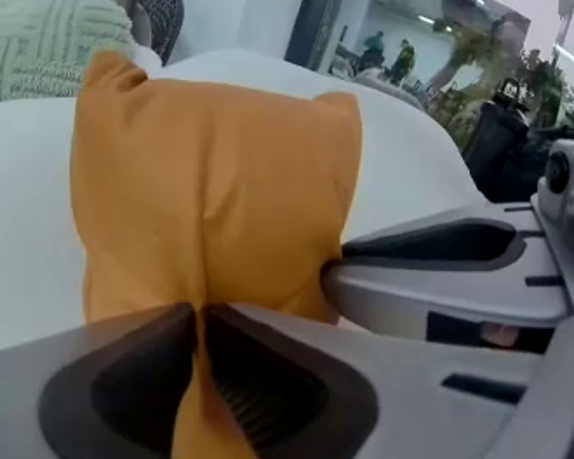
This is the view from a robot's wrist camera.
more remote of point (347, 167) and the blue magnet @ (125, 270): no blue magnet visible
